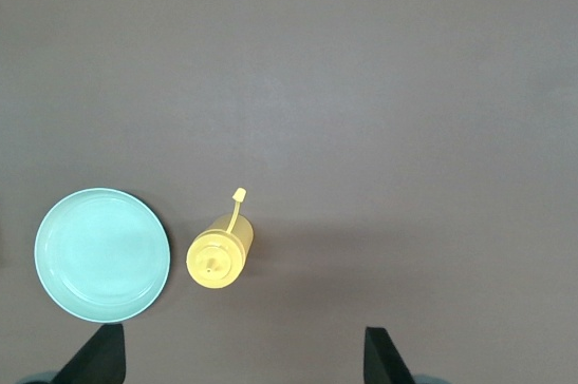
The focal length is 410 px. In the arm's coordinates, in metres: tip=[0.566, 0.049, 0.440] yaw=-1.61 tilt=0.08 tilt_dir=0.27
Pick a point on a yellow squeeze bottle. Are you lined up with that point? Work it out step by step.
Yellow squeeze bottle: pixel (217, 254)
Going straight down, the gripper lands at: (272, 216)
Error right in the image ≈ -0.056 m
Error up in the image ≈ -0.022 m
Image right, in the arm's axes = (cos(yaw), sin(yaw)) = (cos(-1.61), sin(-1.61)) = (-0.039, -0.999)
Image up, in the arm's axes = (-sin(yaw), cos(yaw)) = (0.999, -0.039)
Move = error right * image right + error up * image up = -0.056 * (-0.039, -0.999) + (-0.022) * (0.999, -0.039) = (-0.020, 0.057) m
Target = tip + move = (0.566, 0.049) + (-0.020, 0.057) = (0.546, 0.106) m
Distance to move = sqrt((-0.020)^2 + 0.057^2) = 0.060 m
Lined up (within 0.02 m)? 0.060 >= 0.02, so no
